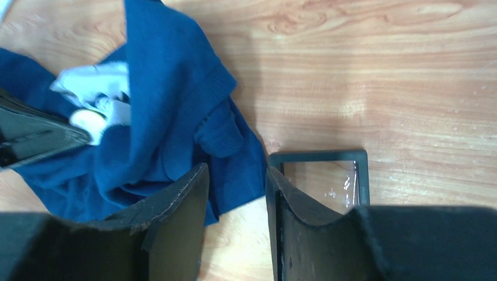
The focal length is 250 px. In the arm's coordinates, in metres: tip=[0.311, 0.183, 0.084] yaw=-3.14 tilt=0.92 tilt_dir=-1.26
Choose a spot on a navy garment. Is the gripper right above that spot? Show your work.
Navy garment: at (189, 130)
Spot straight below the gripper: (269, 159)
Offset right in the picture ≈ -0.047 m
Offset up in the picture ≈ 0.024 m
Picture right, in the arm's axes = (cos(yaw), sin(yaw)) = (cos(-3.14), sin(-3.14)) = (-1.000, -0.002)
Picture up, in the arm's axes = (-sin(yaw), cos(yaw)) = (0.002, -1.000)
Move = offset right · picture right + offset up · picture up = -0.047 · (-1.000, -0.002) + 0.024 · (0.002, -1.000) = (0.047, -0.024) m
Goal = tip + move = (0.311, 0.183) + (0.047, -0.024) = (0.358, 0.159) m
Distance to move = √(0.047² + (-0.024)²) = 0.053 m
Lined up (within 0.02 m)? 0.053 ≥ 0.02, so no
